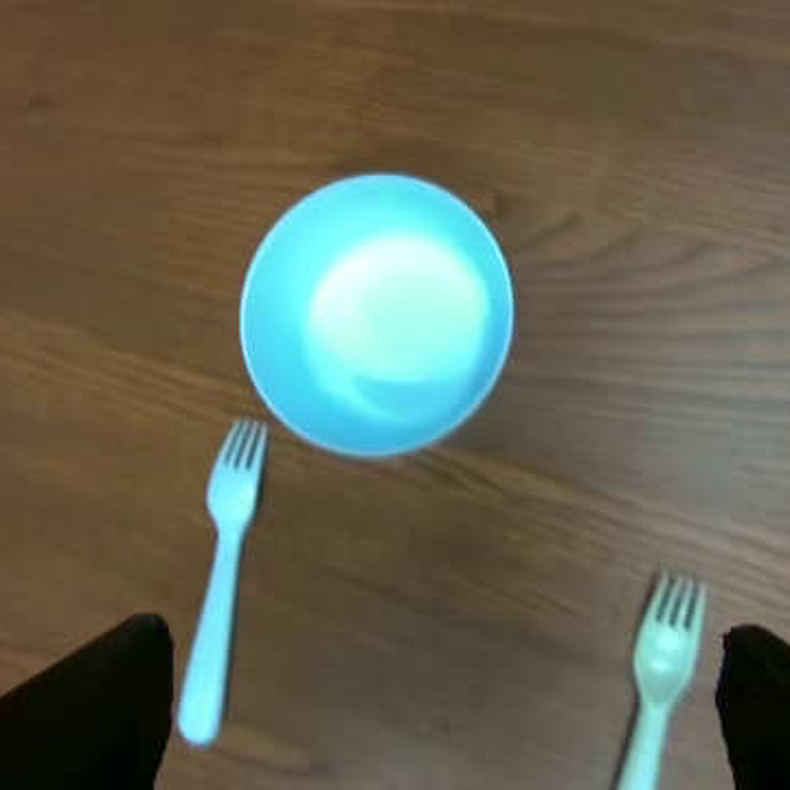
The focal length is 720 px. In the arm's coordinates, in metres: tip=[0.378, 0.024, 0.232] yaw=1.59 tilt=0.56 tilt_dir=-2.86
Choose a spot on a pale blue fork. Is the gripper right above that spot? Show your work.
Pale blue fork: pixel (233, 490)
Spot straight below the gripper: (534, 513)
Error right in the picture ≈ -0.146 m
Error up in the picture ≈ 0.009 m
Picture right, in the arm's axes = (cos(yaw), sin(yaw)) = (cos(1.59), sin(1.59)) = (-0.019, 1.000)
Picture up, in the arm's axes = (-sin(yaw), cos(yaw)) = (-1.000, -0.019)
Move = error right × picture right + error up × picture up = -0.146 × (-0.019, 1.000) + 0.009 × (-1.000, -0.019) = (-0.006, -0.146) m
New position = tip + move = (0.378, 0.024) + (-0.006, -0.146) = (0.372, -0.122) m
Length of the move = √((-0.006)² + (-0.146)²) = 0.146 m
Lined up (within 0.02 m)? 0.146 ≥ 0.02, so no
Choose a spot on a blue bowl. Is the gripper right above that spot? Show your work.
Blue bowl: pixel (378, 286)
Spot straight below the gripper: (534, 513)
Error right in the picture ≈ -0.076 m
Error up in the picture ≈ 0.108 m
Picture right, in the arm's axes = (cos(yaw), sin(yaw)) = (cos(1.59), sin(1.59)) = (-0.019, 1.000)
Picture up, in the arm's axes = (-sin(yaw), cos(yaw)) = (-1.000, -0.019)
Move = error right × picture right + error up × picture up = -0.076 × (-0.019, 1.000) + 0.108 × (-1.000, -0.019) = (-0.107, -0.078) m
New position = tip + move = (0.378, 0.024) + (-0.107, -0.078) = (0.271, -0.054) m
Length of the move = √((-0.107)² + (-0.078)²) = 0.132 m
Lined up (within 0.02 m)? 0.132 ≥ 0.02, so no
